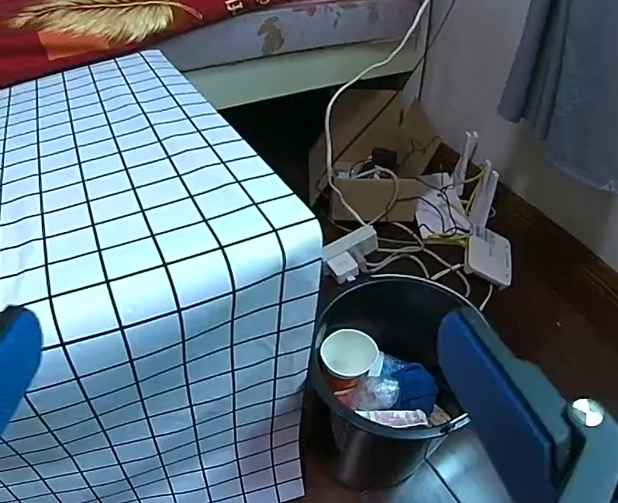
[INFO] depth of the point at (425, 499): 25.0 in
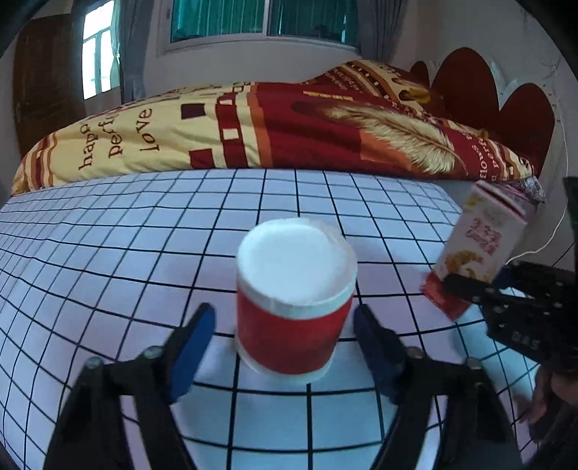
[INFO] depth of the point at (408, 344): 5.5 in
